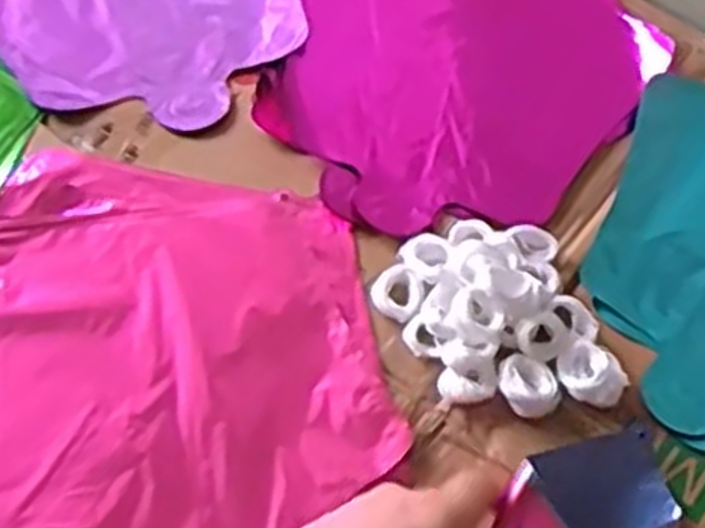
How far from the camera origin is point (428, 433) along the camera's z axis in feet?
1.644

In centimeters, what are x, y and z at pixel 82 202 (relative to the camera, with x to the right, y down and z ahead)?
(-14.6, -3.4, 57.0)

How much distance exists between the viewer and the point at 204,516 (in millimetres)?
477

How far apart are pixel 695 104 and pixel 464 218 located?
0.564 ft

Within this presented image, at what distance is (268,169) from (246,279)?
7.5 cm

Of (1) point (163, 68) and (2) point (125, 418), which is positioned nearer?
(2) point (125, 418)

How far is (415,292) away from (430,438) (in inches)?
3.04

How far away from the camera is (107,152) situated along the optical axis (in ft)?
1.939

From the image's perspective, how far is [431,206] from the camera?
1.879ft

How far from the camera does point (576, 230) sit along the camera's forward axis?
56.7cm

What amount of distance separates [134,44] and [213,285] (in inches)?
7.33

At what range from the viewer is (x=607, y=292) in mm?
544

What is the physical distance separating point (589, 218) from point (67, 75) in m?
0.318

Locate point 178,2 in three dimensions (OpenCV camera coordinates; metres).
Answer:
(-0.109, -0.165, 0.657)

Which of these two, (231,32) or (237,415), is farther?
(231,32)

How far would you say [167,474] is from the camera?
0.489 meters

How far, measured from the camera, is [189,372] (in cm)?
51.7

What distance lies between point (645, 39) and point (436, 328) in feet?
0.793

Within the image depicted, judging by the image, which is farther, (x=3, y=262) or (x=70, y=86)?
(x=70, y=86)

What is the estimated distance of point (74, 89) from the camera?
616 mm

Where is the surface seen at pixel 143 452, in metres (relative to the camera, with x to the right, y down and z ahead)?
(-0.098, 0.089, 0.496)
